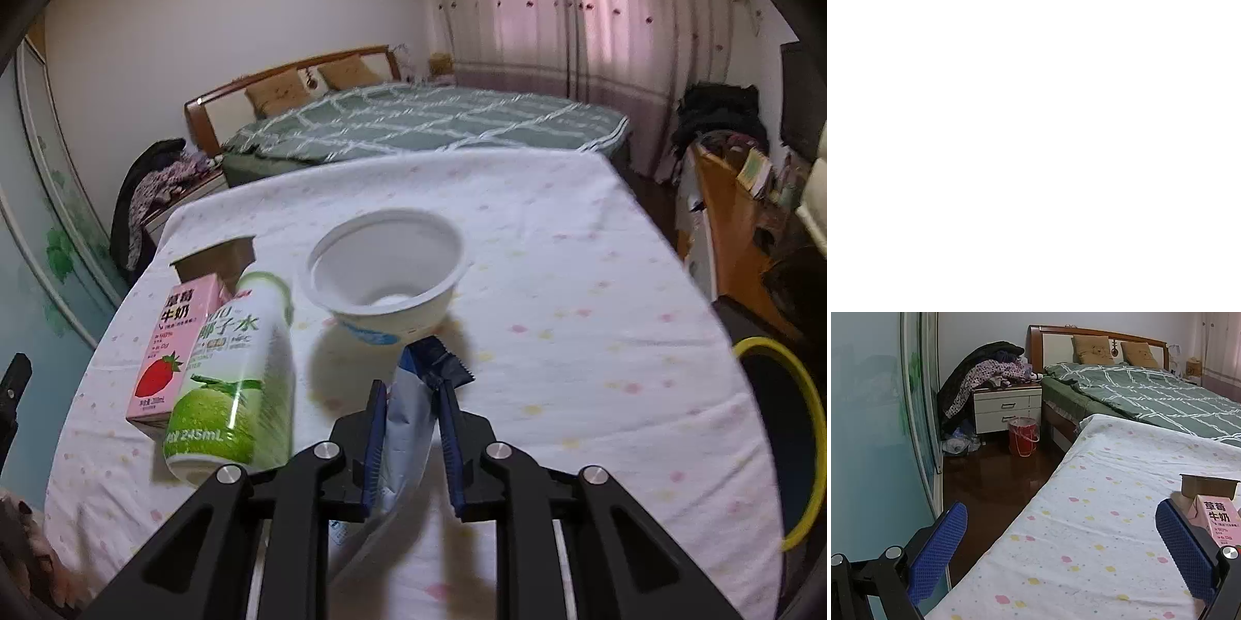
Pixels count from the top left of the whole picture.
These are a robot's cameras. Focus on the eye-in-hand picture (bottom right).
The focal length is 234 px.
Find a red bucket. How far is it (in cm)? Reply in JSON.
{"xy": [1023, 436], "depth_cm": 184.6}
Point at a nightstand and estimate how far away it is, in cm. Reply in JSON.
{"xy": [1007, 407], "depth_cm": 193.5}
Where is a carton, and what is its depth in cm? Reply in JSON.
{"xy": [1222, 525], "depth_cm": 17.4}
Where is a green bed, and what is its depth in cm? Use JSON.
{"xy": [1167, 406], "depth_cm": 144.5}
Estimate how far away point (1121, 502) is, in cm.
27.0
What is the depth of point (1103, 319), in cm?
240.9
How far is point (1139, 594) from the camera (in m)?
0.156
